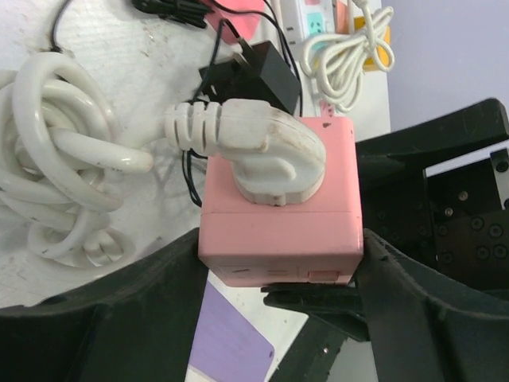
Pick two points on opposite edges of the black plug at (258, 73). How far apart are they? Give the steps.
Real size ≈ 6.6 cm
Edge pixels: (210, 66), (298, 80)
Size in the image = √((298 - 210)² + (80 - 66)²) = 89 px
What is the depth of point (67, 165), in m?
0.114
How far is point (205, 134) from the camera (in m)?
0.104
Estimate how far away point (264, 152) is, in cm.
10.6
